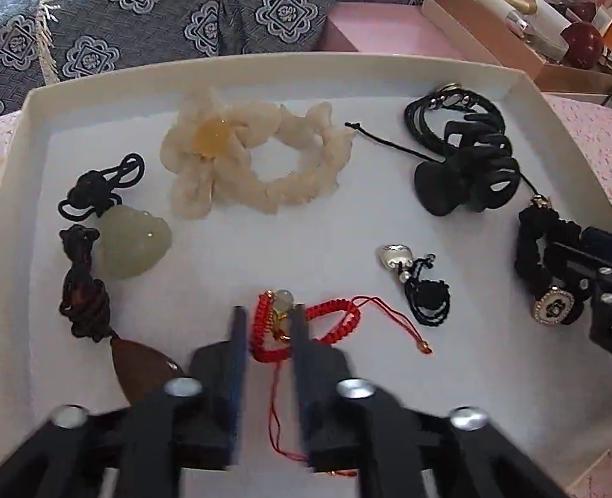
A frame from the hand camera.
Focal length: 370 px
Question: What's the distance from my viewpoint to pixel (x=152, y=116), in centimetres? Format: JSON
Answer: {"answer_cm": 17.9}

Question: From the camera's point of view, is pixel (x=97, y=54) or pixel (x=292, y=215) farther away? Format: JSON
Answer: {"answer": "pixel (x=97, y=54)"}

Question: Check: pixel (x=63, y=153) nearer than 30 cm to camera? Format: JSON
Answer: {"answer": true}

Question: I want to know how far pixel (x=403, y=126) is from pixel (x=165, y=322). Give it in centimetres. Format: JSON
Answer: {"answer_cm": 16.9}

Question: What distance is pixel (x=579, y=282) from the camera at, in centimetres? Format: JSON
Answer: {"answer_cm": 14.9}

